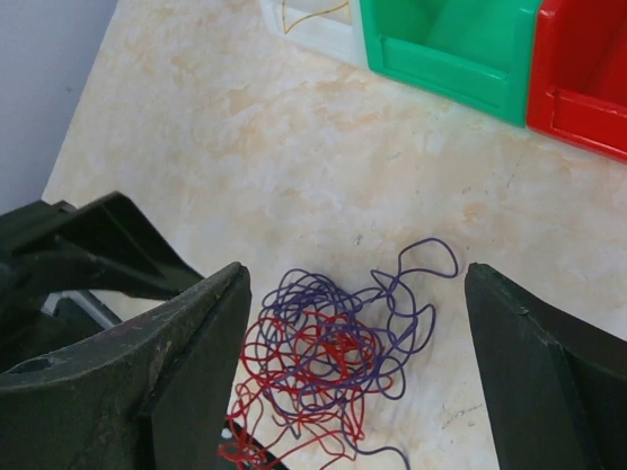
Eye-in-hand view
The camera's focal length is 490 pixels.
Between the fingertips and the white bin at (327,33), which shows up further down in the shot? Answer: The fingertips
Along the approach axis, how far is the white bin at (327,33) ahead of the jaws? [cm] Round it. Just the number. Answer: 24
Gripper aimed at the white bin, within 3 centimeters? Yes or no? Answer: No
